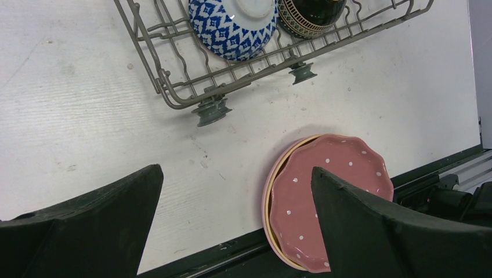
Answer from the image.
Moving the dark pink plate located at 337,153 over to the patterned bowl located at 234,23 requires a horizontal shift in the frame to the left.
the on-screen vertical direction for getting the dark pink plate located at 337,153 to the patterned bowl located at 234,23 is up
